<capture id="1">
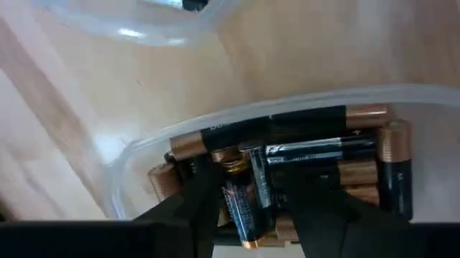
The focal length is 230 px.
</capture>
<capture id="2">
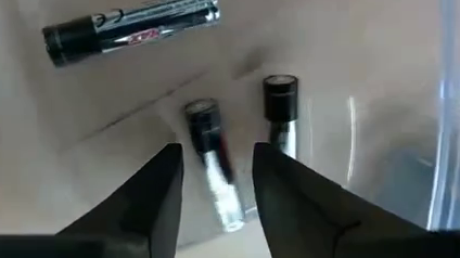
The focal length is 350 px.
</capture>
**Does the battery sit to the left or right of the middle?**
left

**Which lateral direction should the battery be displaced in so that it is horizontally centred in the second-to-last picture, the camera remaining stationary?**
left

